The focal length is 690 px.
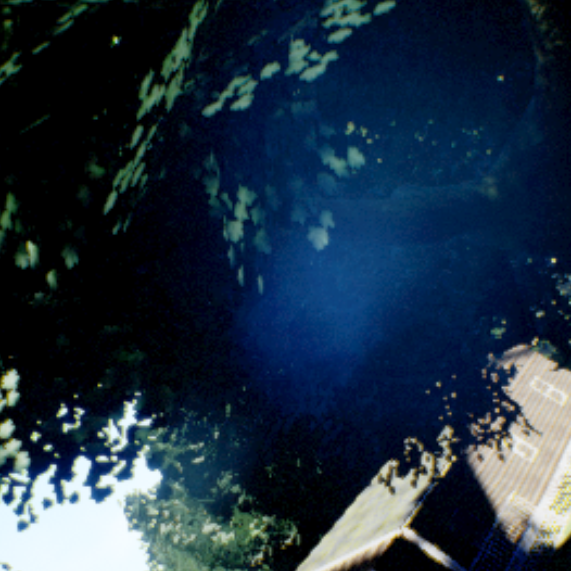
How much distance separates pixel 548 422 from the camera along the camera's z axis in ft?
94.2

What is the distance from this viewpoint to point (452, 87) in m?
7.53

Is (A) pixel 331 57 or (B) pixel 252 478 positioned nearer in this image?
(A) pixel 331 57

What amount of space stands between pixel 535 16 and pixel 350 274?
3000 mm

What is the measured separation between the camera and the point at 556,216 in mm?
7578

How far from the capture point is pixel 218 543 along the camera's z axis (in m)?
71.8

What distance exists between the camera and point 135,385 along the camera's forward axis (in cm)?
553

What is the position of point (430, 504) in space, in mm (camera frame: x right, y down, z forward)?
(5672, 8692, 26456)

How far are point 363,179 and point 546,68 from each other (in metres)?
3.96

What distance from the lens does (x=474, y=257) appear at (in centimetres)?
945

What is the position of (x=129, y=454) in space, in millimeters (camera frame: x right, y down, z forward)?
(-1342, 1469, 5727)

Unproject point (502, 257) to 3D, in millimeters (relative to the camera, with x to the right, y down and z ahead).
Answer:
(2851, -290, 9523)

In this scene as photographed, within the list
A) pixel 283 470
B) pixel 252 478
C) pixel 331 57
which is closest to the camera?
pixel 331 57

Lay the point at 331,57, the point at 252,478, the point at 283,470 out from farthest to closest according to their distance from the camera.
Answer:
the point at 252,478, the point at 283,470, the point at 331,57

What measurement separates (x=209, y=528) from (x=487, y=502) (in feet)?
106

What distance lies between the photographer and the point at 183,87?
158 inches

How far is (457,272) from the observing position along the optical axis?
9.48 m

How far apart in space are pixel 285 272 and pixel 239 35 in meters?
2.98

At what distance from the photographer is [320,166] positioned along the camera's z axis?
351 inches

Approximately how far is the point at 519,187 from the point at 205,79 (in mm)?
4557

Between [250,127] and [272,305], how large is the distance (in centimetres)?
345
